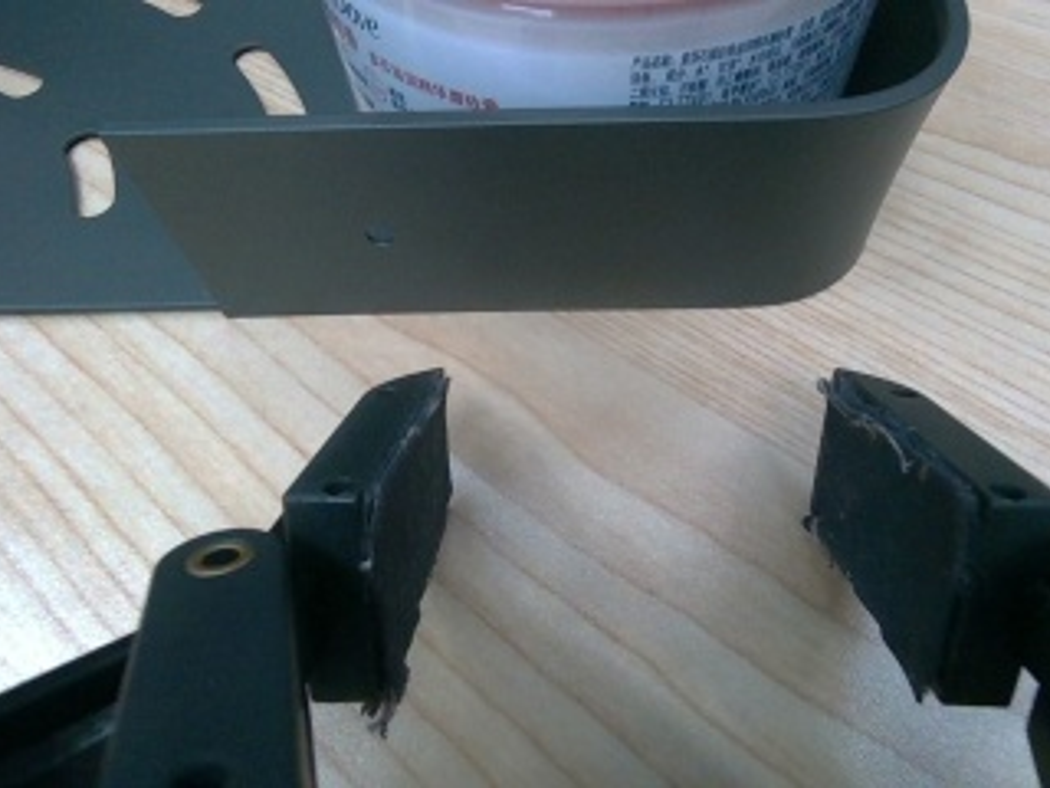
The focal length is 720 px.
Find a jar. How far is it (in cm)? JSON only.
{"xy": [434, 54], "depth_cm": 9.3}
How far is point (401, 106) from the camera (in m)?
0.11
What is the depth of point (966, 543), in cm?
6.3
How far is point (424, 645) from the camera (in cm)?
9.8
